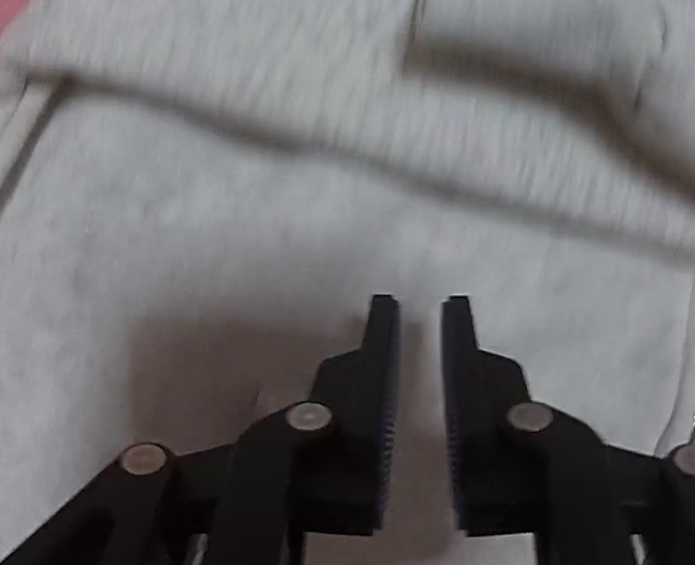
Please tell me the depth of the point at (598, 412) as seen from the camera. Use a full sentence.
Looking through the camera, the point at (598, 412) is about 0.15 metres away.
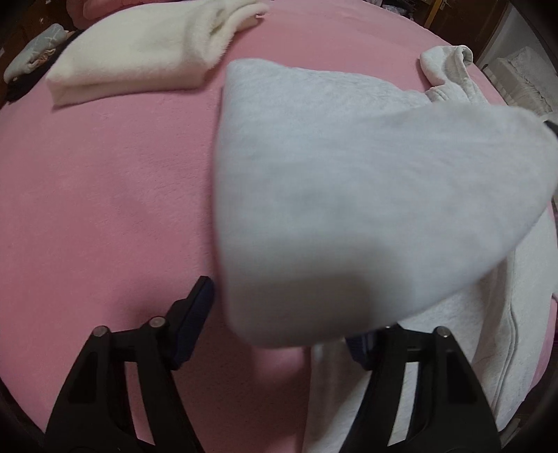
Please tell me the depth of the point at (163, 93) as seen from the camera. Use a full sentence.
Looking through the camera, the point at (163, 93) is about 0.17 metres away.
